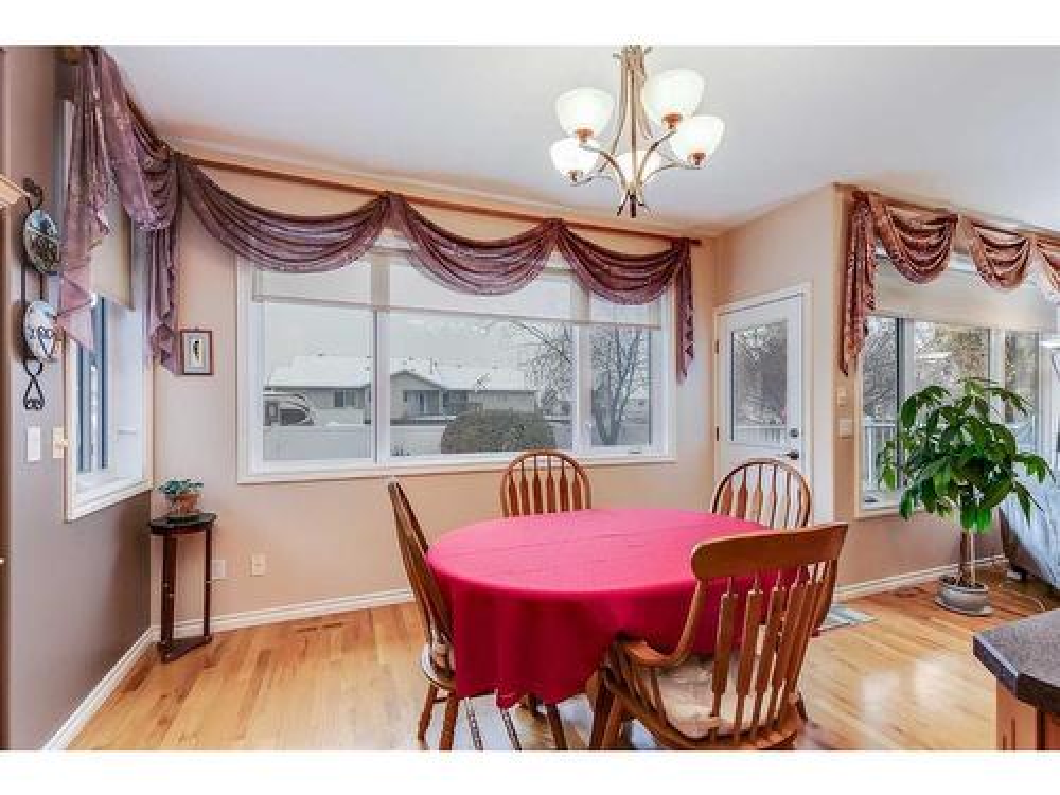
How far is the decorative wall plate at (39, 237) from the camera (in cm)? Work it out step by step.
Edges: (41, 208), (41, 274)
Actual size ≈ 20.7 cm
Apparent size = 274 - 208 = 66 px
Focal length ≈ 510 px
Depth = focal length · actual size / apparent size = 510 · 20.7 / 66 = 160.0 cm
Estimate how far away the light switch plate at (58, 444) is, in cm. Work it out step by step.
Edges: (59, 426), (59, 459)
Actual size ≈ 11.0 cm
Apparent size = 459 - 426 = 33 px
Depth = focal length · actual size / apparent size = 510 · 11.0 / 33 = 170.0 cm
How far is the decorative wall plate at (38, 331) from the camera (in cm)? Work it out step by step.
Edges: (37, 299), (42, 362)
Actual size ≈ 19.9 cm
Apparent size = √((42 - 37)² + (362 - 299)²) = 63 px
Depth = focal length · actual size / apparent size = 510 · 19.9 / 63 = 161.1 cm
